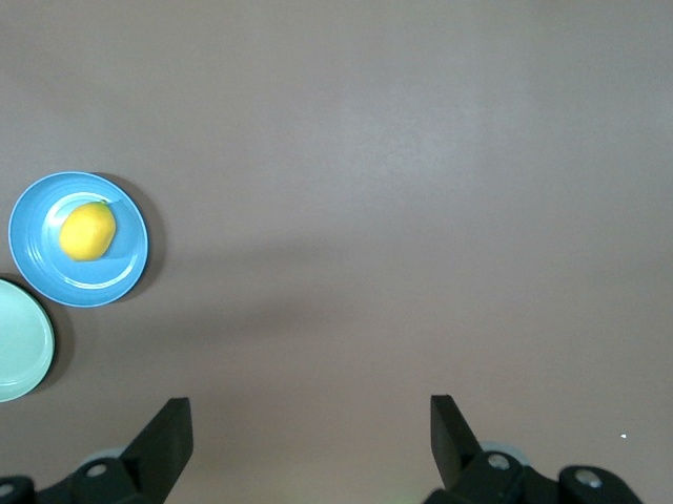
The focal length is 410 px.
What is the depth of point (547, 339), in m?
0.632
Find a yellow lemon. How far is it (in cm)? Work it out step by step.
Pixel: (87, 232)
Edges: (87, 203), (87, 260)
Apparent span = 260 − 203 = 57 px
Actual span ≈ 8.0 cm
Depth = focal length × actual span / apparent span = 410 × 8.0 / 57 = 57.5 cm
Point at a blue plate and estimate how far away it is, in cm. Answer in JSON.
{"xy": [119, 277], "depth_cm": 60.3}
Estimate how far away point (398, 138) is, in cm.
58.7
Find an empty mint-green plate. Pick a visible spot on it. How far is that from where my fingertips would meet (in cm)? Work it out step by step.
Where the fingertips would meet: at (312, 401), depth ≈ 16.4 cm
Empty mint-green plate: at (19, 340), depth ≈ 62.1 cm
Forward = object depth − fingertip depth = 62.1 − 16.4 = 45.7 cm
Right of the fingertips ≈ -48.2 cm
Down from the fingertips ≈ 7.5 cm
Distance = √(forward² + right² + down²) = √(45.7² + (-48.2)² + 7.5²) = 66.8 cm
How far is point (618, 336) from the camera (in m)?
0.632
